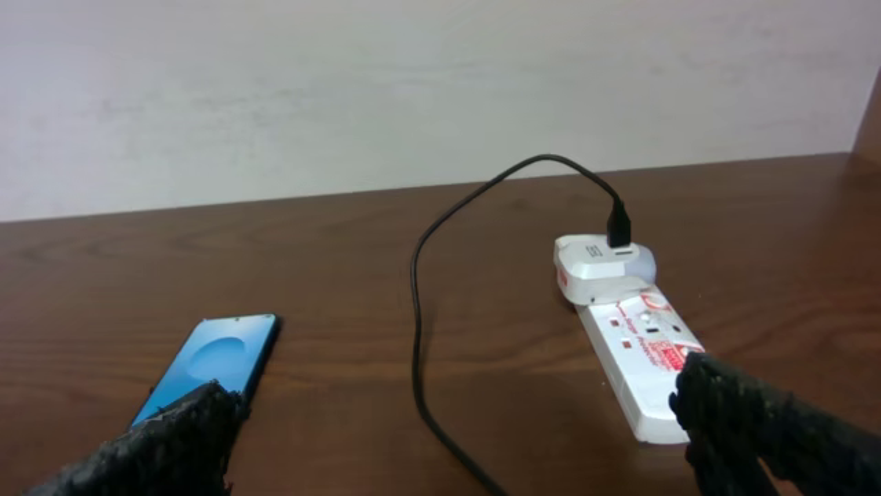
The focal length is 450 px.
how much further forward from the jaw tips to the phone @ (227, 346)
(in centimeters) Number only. 21.3
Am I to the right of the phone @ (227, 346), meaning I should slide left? Yes.
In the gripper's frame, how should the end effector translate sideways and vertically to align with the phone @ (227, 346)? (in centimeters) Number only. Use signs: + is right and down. -16.6, 14.7
